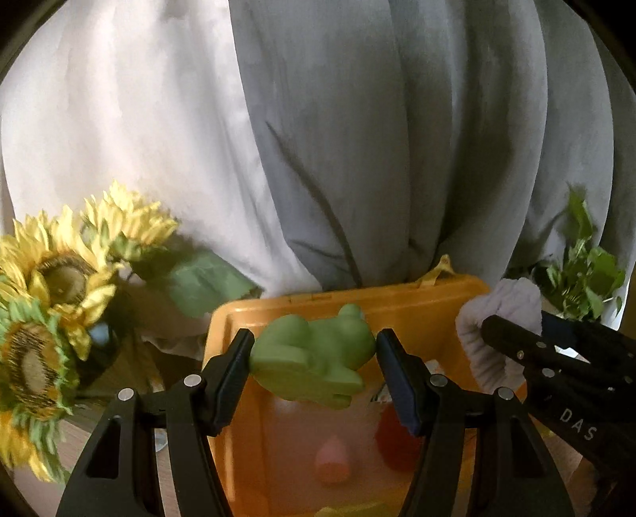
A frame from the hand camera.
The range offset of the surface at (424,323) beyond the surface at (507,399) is 8 inches.
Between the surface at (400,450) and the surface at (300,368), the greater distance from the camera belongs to the surface at (400,450).
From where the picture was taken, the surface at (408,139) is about 7 inches away.
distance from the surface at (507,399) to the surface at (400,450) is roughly 7 inches
